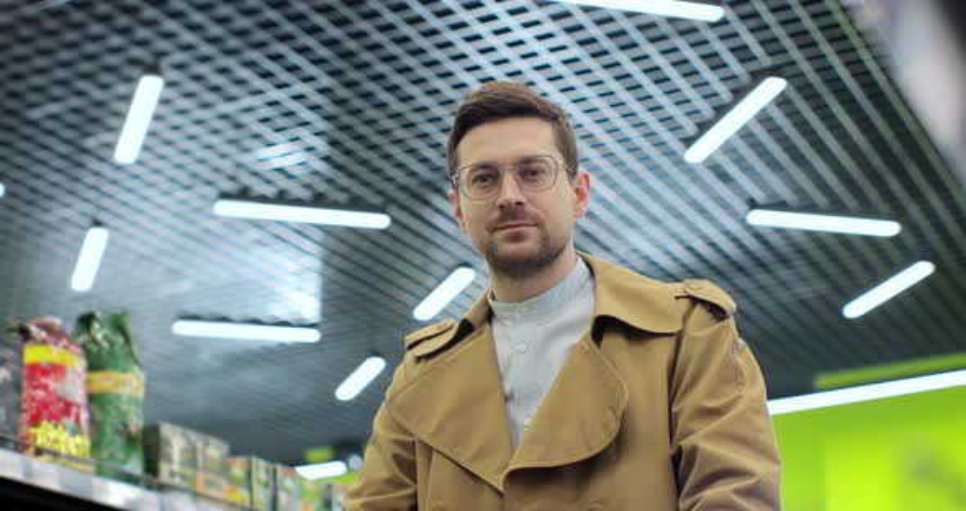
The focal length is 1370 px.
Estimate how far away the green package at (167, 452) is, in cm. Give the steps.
Opposite edges: (170, 423), (170, 484)
Actual size ~ 13.0 cm
Apparent size = 484 - 423 = 61 px
Depth = focal length * actual size / apparent size = 1370 * 13.0 / 61 = 292.0 cm
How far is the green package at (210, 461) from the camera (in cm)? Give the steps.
Opposite edges: (213, 435), (211, 496)
Actual size ~ 13.7 cm
Apparent size = sqrt((213 - 211)**2 + (496 - 435)**2) = 61 px
Depth = focal length * actual size / apparent size = 1370 * 13.7 / 61 = 307.7 cm
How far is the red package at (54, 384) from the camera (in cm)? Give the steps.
Opposite edges: (49, 317), (57, 462)
Actual size ~ 27.6 cm
Apparent size = sqrt((57 - 49)**2 + (462 - 317)**2) = 145 px
Depth = focal length * actual size / apparent size = 1370 * 27.6 / 145 = 260.8 cm
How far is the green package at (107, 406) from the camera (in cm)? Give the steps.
Opposite edges: (102, 313), (127, 480)
Actual size ~ 34.7 cm
Apparent size = sqrt((127 - 102)**2 + (480 - 313)**2) = 169 px
Depth = focal length * actual size / apparent size = 1370 * 34.7 / 169 = 281.3 cm
